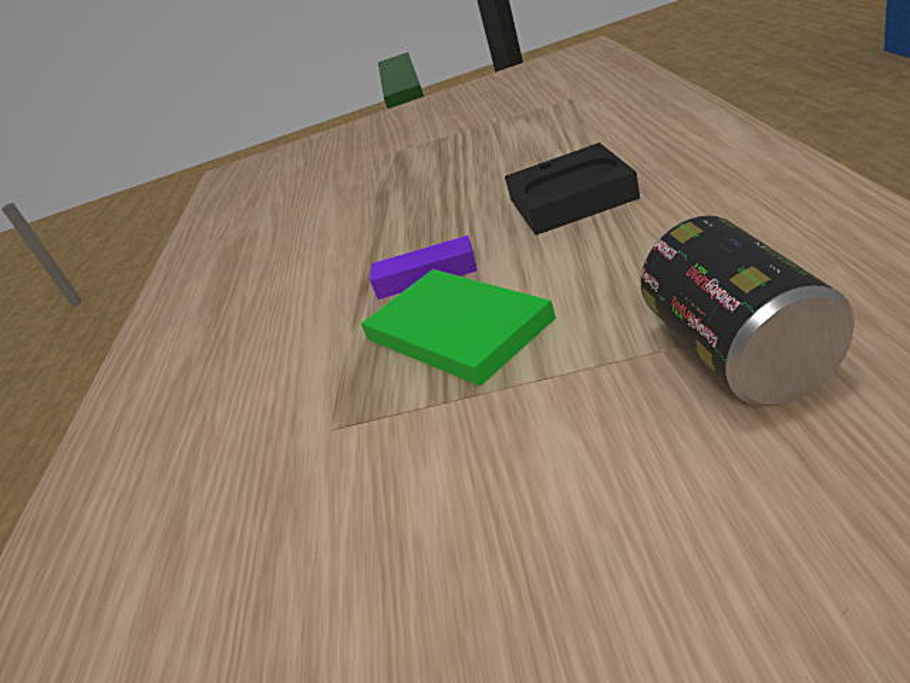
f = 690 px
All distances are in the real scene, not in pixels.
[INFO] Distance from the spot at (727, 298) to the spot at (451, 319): 0.216 m
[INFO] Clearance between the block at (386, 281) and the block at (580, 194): 0.058 m
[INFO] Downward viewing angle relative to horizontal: 33°
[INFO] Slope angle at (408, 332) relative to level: 1°
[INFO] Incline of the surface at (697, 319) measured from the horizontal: 67°
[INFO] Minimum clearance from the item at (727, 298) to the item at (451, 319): 0.075 m
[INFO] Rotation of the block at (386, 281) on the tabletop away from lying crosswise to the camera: 3°
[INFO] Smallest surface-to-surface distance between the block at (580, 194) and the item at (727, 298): 0.186 m
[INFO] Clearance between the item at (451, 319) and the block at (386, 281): 0.007 m
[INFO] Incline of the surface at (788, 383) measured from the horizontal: 90°
